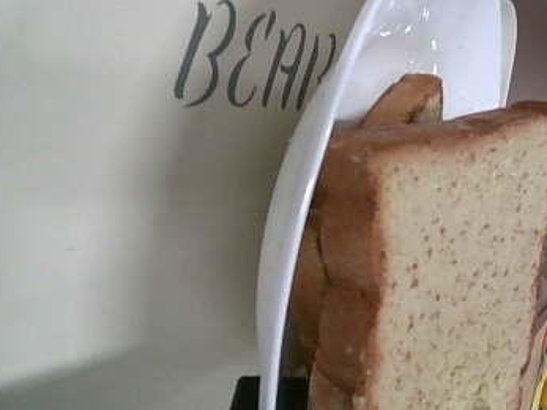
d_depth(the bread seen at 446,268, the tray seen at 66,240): 3.8 cm
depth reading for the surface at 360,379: 16.6 cm
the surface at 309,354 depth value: 18.0 cm
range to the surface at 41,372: 14.9 cm
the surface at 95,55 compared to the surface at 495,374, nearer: The surface at 95,55
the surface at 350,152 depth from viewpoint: 15.5 cm
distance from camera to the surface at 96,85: 14.3 cm
